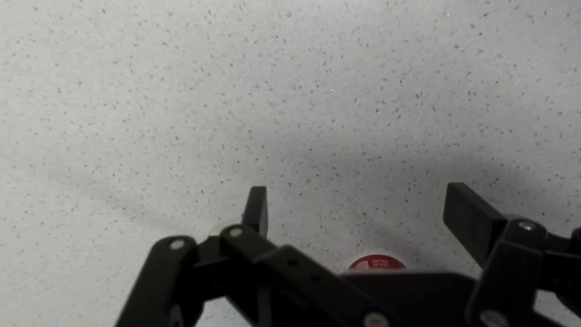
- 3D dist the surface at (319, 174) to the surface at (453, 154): 102mm
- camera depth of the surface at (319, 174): 266mm
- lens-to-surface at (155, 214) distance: 293mm
